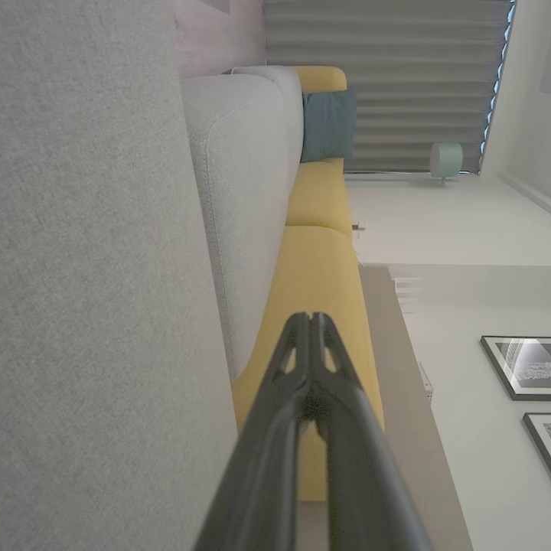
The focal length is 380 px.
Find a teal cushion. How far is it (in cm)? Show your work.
Pixel: (329, 105)
Opposite edges: (328, 157), (329, 92)
Apparent size = sqrt((329 - 328)^2 + (157 - 92)^2) = 65 px
Physical size: about 43.3 cm
Distance = focal length * physical size / apparent size = 380 * 43.3 / 65 = 253.1 cm
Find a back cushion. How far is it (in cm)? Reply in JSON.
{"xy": [248, 219], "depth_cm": 72.9}
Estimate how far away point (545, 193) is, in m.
3.06
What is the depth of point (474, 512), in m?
1.21
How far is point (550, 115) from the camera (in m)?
3.01
